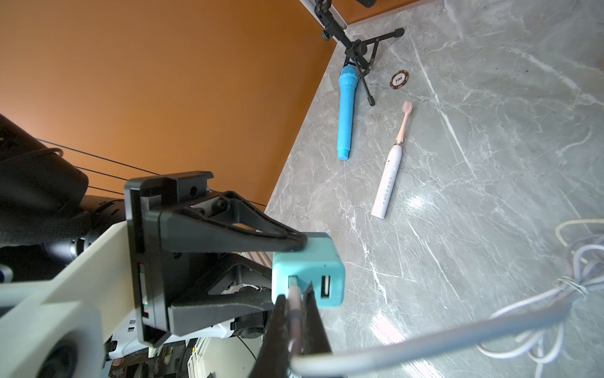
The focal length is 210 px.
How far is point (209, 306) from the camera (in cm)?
12.5
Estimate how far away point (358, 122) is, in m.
0.52
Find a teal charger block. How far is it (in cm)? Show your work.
Pixel: (315, 265)
Edges: (272, 267), (345, 271)
Size in pixels = sqrt((345 - 272)^2 + (271 - 267)^2) = 73 px
Actual size: about 3.9 cm
Distance from the camera = focal length * actual size / size in pixels = 210 * 3.9 / 73 = 11.2 cm
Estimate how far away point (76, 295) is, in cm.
8.6
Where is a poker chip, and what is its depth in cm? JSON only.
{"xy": [399, 79], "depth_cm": 46.1}
